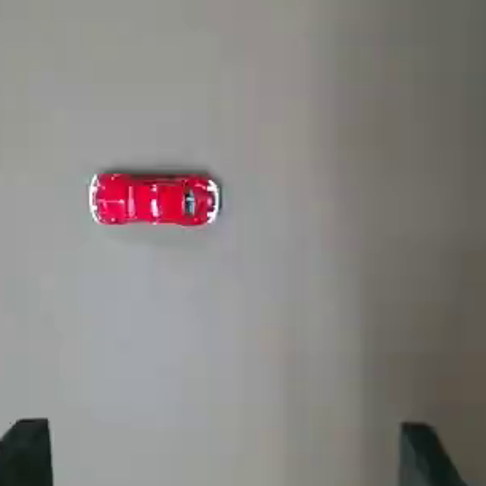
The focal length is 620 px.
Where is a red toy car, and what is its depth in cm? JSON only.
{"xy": [121, 199], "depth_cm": 55.5}
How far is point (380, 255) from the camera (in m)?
0.583
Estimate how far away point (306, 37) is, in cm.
55.1
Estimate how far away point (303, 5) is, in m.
0.547
